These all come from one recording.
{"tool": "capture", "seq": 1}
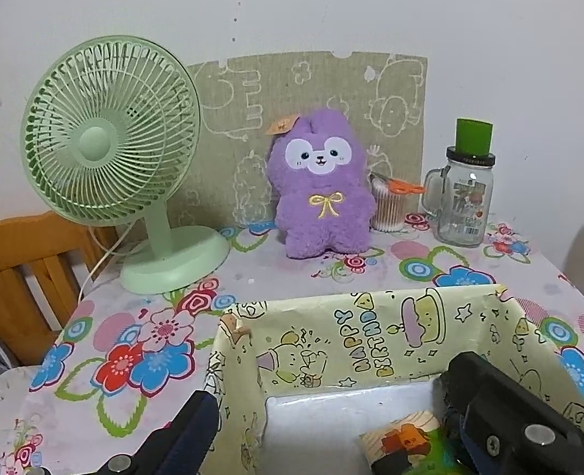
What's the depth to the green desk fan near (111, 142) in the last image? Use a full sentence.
The range from the camera to the green desk fan near (111, 142) in the last image is 29.0cm.
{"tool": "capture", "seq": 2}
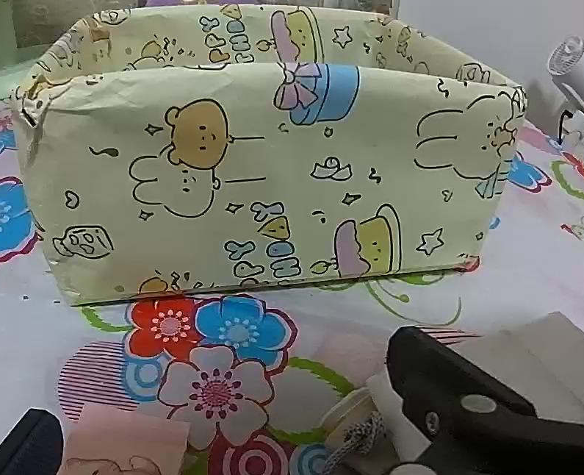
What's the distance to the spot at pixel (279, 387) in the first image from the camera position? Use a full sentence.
In camera coordinates, the spot at pixel (279, 387) in the first image has a depth of 22.7cm.
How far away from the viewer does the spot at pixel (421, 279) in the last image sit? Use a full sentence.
The photo places the spot at pixel (421, 279) in the last image at a depth of 21.4cm.
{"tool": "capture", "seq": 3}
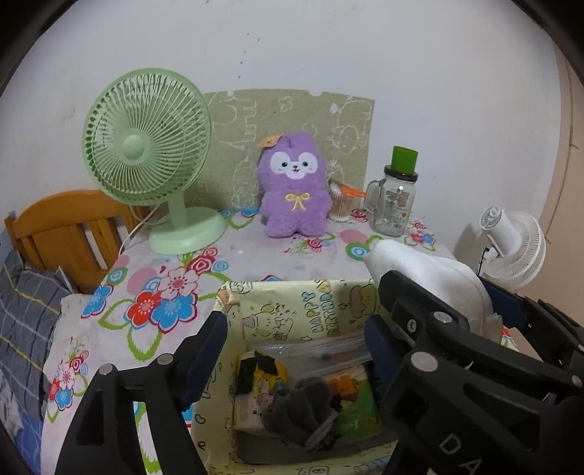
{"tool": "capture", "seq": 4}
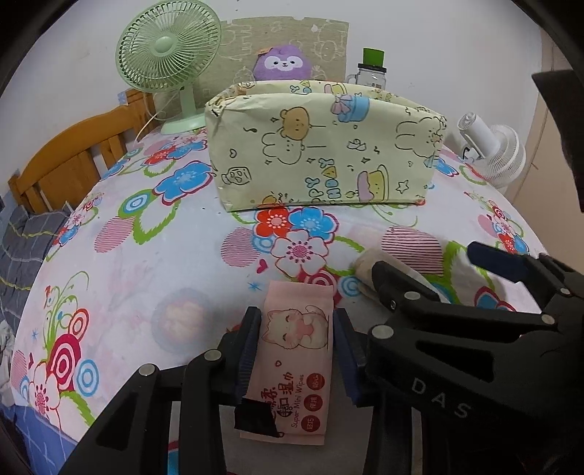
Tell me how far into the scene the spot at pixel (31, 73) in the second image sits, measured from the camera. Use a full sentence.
In camera coordinates, the spot at pixel (31, 73) in the second image has a depth of 13.5cm.
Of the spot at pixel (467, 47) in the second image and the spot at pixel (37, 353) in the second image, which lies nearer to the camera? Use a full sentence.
From the camera's viewpoint, the closer of the spot at pixel (467, 47) in the second image and the spot at pixel (37, 353) in the second image is the spot at pixel (37, 353) in the second image.
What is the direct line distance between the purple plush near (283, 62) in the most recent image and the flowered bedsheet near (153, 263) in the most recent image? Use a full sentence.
distance from the purple plush near (283, 62) in the most recent image to the flowered bedsheet near (153, 263) in the most recent image is roughly 51.9cm
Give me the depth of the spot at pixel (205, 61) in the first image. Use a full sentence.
The distance between the lens and the spot at pixel (205, 61) in the first image is 46.3cm.
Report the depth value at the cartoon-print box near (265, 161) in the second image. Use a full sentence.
As far as I can tell, the cartoon-print box near (265, 161) in the second image is 15.1cm from the camera.
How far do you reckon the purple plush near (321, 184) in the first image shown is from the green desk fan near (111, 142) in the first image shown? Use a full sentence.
The distance from the purple plush near (321, 184) in the first image shown to the green desk fan near (111, 142) in the first image shown is 26.2cm.
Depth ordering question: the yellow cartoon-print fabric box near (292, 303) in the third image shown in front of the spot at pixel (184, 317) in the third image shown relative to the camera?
yes
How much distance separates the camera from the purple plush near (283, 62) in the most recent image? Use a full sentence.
From where the picture was taken, the purple plush near (283, 62) in the most recent image is about 38.2cm away.
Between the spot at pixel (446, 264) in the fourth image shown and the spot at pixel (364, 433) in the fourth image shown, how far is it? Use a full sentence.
The distance of the spot at pixel (364, 433) in the fourth image shown from the spot at pixel (446, 264) in the fourth image shown is about 14.1cm.
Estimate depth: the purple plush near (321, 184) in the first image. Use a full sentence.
Along the camera's viewing axis, the purple plush near (321, 184) in the first image is 43.3cm out.
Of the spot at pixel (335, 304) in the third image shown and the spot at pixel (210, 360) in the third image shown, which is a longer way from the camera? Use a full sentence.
Between the spot at pixel (335, 304) in the third image shown and the spot at pixel (210, 360) in the third image shown, the more distant from the lens is the spot at pixel (335, 304) in the third image shown.
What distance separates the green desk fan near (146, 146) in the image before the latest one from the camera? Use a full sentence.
From where the picture was taken, the green desk fan near (146, 146) in the image before the latest one is about 22.2cm away.
